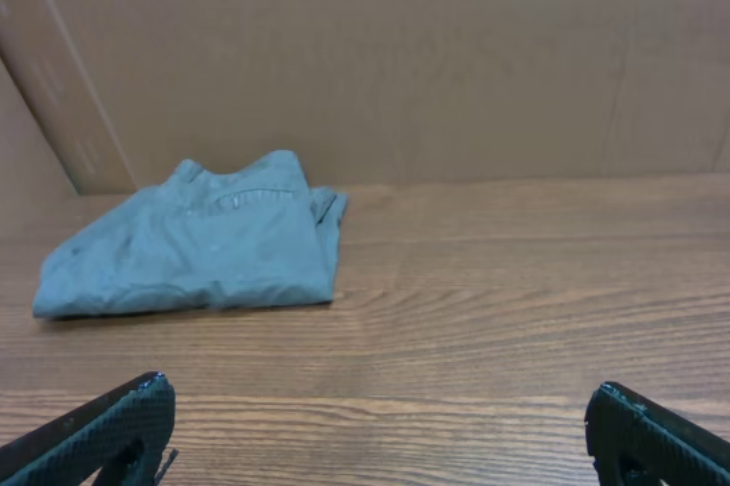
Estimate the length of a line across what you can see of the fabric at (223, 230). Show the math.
True span: about 27.7 cm
Endpoints: (69, 239), (338, 225)
Apparent span = sqrt((338 - 69)^2 + (239 - 225)^2) = 269 px
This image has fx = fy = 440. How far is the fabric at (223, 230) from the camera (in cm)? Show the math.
Depth = focal length * true span / apparent span = 440 * 27.7 / 269 = 45.3 cm
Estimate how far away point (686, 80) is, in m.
0.514
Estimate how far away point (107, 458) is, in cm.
7.3
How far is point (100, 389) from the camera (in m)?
0.325
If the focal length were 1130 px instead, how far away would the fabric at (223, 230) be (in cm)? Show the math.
Depth = focal length * true span / apparent span = 1130 * 27.7 / 269 = 116.4 cm
